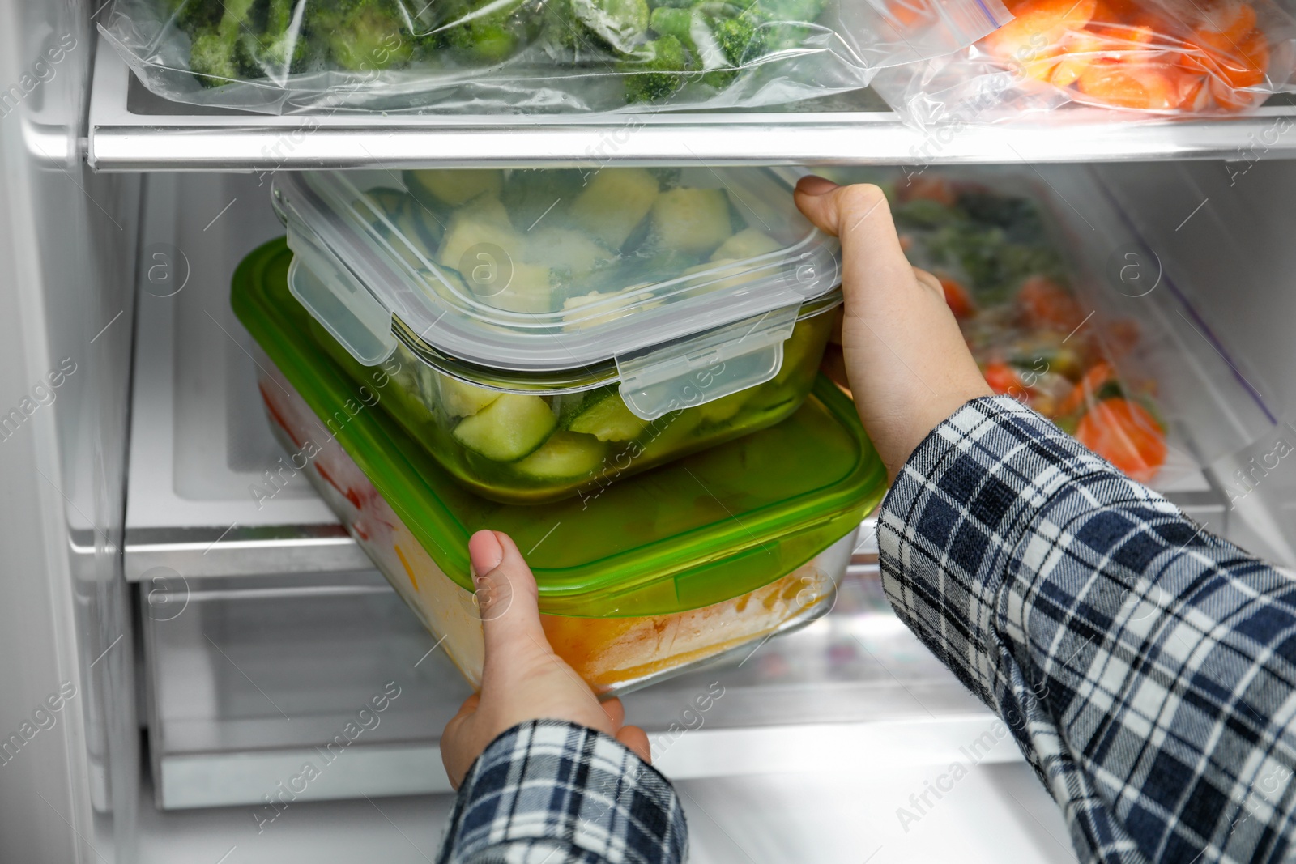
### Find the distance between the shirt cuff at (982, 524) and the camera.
50.0 centimeters

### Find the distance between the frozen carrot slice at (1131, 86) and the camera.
52.2 centimeters

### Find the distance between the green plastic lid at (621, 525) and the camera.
54.4 centimeters

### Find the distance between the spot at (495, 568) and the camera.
49.8 centimeters

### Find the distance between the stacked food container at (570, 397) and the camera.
51.7 centimeters

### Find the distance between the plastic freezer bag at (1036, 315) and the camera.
68.3 centimeters

